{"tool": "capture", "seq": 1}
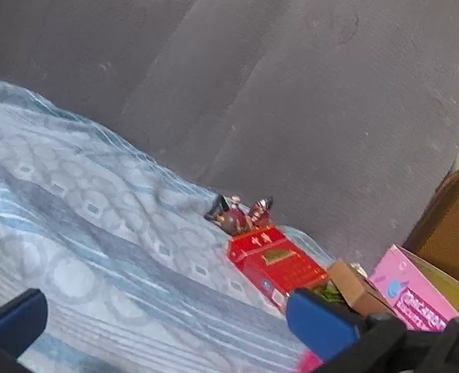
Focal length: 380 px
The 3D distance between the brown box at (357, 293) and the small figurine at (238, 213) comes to 6 in.
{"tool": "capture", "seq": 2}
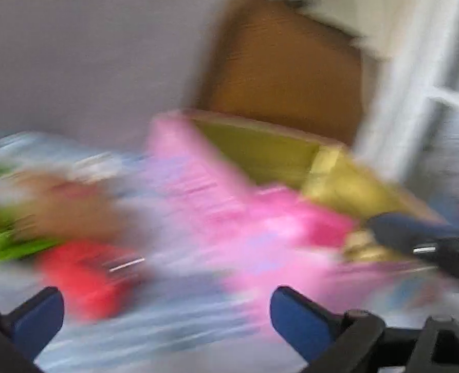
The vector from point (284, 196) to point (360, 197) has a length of 9 in.
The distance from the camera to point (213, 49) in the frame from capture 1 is 18 in.
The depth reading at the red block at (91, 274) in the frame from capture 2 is 9 in.
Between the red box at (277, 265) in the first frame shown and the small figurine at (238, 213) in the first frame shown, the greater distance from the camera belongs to the small figurine.
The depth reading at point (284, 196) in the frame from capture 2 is 15 in.
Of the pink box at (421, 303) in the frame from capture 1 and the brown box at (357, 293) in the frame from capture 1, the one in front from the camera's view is the brown box.
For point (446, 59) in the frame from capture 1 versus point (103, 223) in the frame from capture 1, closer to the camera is point (103, 223) in the frame from capture 1.
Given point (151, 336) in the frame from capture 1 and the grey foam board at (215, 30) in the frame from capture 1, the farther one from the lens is the grey foam board at (215, 30) in the frame from capture 1.
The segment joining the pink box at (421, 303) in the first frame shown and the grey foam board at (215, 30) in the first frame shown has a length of 17 in.
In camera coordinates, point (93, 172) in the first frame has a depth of 14 in.
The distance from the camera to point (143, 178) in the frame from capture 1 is 16 in.
